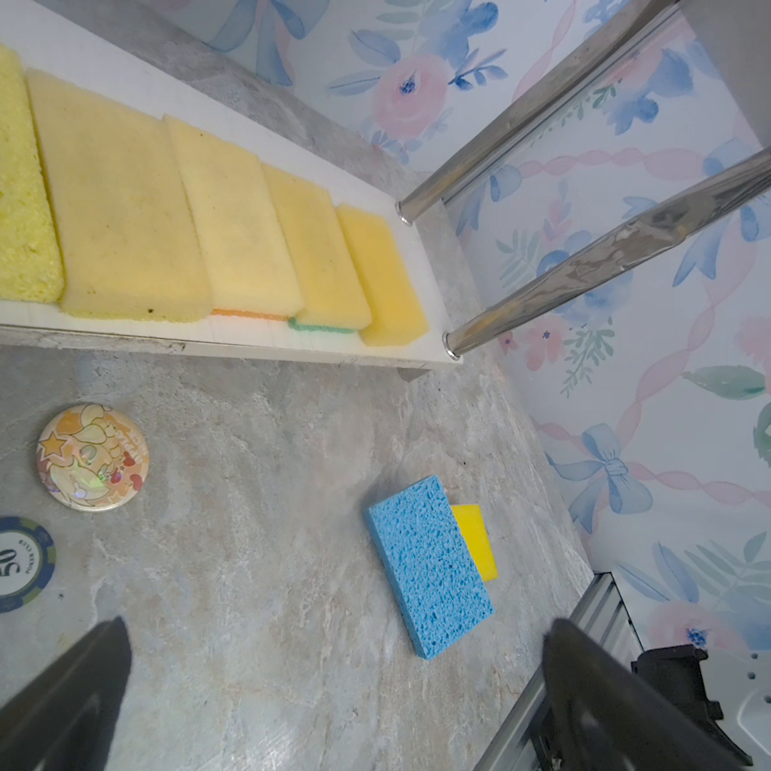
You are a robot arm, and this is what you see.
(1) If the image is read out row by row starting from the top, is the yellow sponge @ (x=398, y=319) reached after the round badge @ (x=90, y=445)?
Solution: no
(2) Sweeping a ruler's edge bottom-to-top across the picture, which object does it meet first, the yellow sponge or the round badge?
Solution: the round badge
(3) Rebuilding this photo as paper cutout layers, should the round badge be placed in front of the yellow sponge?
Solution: yes
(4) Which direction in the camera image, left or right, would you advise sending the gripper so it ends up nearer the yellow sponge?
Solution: right
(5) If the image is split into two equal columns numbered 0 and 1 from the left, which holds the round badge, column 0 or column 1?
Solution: column 0
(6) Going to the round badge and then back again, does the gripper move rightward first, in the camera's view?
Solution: no
